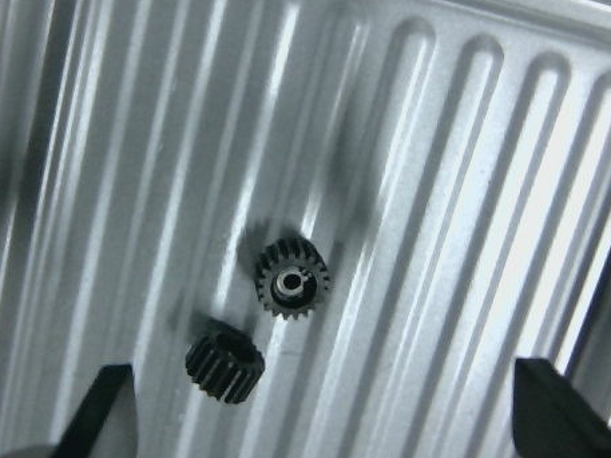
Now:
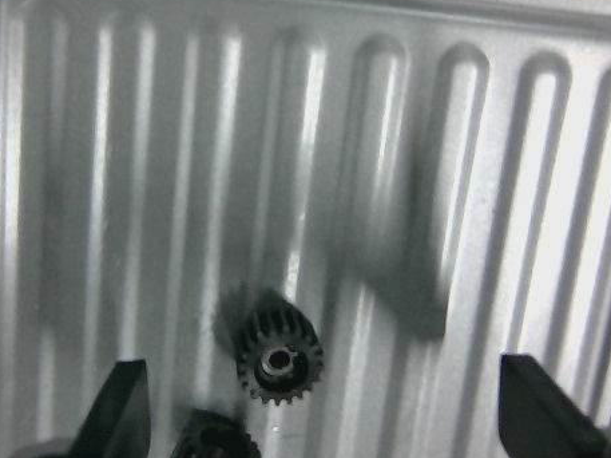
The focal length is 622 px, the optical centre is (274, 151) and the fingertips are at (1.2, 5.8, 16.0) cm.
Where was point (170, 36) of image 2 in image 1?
out of view
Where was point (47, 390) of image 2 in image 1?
[87, 283]
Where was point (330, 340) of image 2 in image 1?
[336, 273]
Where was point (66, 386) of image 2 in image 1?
[104, 282]
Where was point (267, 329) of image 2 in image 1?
[286, 253]
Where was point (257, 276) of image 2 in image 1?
[282, 209]
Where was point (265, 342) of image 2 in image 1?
[283, 262]
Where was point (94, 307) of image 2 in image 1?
[140, 217]
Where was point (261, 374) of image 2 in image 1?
[275, 291]
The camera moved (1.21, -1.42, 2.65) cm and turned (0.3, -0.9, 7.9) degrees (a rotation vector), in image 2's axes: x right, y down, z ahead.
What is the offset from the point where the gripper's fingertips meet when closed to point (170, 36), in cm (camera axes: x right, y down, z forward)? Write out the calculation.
Match in image 1: out of view, so can't triangulate
Depth ≈ 14.7 cm
Right of the camera = (x - centre x) * depth / focal length = (170 - 274) * 14.7 / 622 = -2.5 cm
Down from the camera = (y - centre y) * depth / focal length = (36 - 151) * 14.7 / 622 = -2.7 cm
Offset = (right, down, depth) - fingertips = (-2.5, -2.7, 14.7) - (1.2, 5.8, 16.0) = (-3.7, -8.5, -1.3) cm
Between the fingers? no
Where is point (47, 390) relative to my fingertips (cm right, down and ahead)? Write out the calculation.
Match in image 1: (87, 283)
Lens distortion: small
With the camera's turn undone = (87, 283) rotated by (-0.3, 0.9, -7.9) degrees = (117, 310)
Parallax in y = 310 - 390 = -80 px
Pixels from centre = 310 - 151 = 159 px
Depth = (focal length * move down - pixels from centre * move ahead) / parallax = (622 * (-1.42) - 159 * 2.65) / (-80) = (-883.24 - 421.35) / (-80) = -1304.59 / (-80) = 16.3 cm
Right of the camera = (x - centre x) * depth / focal length = (47 - 274) * 16.3 / 622 = -5.9 cm
Down from the camera = (y - centre y) * depth / focal length = (390 - 151) * 16.3 / 622 = 6.3 cm
Offset = (right, down, depth) - fingertips = (-5.9, 6.3, 16.3) - (1.2, 5.8, 16.0) = (-7.1, 0.5, 0.3) cm
Between the fingers? no
